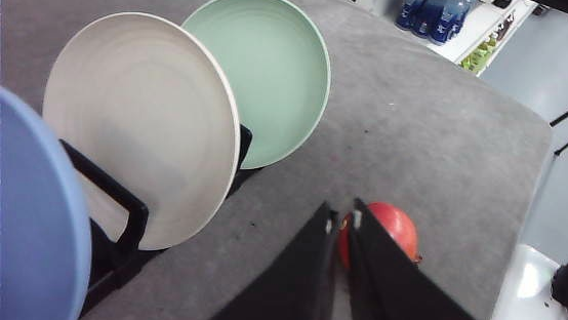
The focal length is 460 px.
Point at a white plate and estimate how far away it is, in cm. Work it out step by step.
Location: (139, 97)
Opposite edges: (85, 29), (218, 208)
Apparent size = sqrt((218 - 85)^2 + (208 - 29)^2) = 223 px
Actual size: about 19.9 cm
Distance from the camera = focal length * actual size / apparent size = 460 * 19.9 / 223 = 41.0 cm
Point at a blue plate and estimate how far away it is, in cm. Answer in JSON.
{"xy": [44, 216], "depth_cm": 28.3}
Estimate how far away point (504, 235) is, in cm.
62.0
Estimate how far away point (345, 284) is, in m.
0.471
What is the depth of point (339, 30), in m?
0.926
